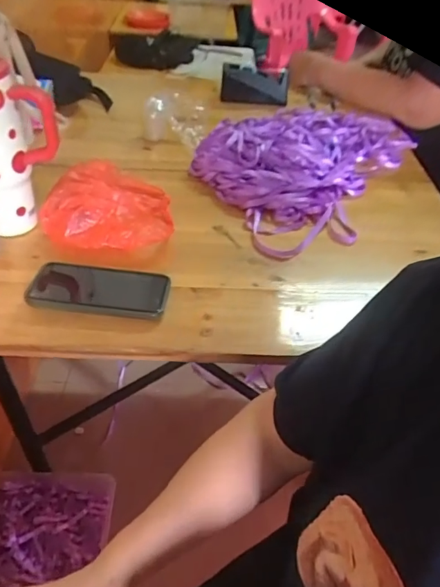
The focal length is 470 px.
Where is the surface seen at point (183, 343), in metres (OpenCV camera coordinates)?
(-0.041, 0.057, 0.529)

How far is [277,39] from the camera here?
2.15 meters

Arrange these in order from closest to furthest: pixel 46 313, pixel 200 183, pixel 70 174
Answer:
pixel 46 313, pixel 70 174, pixel 200 183

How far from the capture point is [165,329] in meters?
0.54

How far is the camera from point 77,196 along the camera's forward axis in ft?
2.07

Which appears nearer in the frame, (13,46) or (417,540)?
(417,540)

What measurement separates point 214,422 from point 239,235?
899mm

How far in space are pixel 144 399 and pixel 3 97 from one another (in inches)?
38.28

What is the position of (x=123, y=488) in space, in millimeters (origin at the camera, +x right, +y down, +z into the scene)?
(-288, 582, 1394)

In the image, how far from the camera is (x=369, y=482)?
0.982 feet

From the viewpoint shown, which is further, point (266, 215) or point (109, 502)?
point (109, 502)

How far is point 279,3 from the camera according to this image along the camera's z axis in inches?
94.84

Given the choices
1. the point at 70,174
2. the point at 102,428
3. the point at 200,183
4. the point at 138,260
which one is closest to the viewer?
the point at 138,260

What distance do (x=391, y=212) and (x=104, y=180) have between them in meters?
0.46

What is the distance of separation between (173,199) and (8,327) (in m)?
0.33

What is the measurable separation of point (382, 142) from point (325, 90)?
0.27m

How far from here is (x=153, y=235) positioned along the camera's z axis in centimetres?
61.6

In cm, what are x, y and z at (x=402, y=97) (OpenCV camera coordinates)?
(44.6, -47.8, 113.5)

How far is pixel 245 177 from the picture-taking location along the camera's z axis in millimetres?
730

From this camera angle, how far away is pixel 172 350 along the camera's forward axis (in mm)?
520

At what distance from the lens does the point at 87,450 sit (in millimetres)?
1334

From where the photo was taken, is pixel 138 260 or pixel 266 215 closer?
pixel 138 260

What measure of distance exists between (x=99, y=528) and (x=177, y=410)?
46.3 centimetres
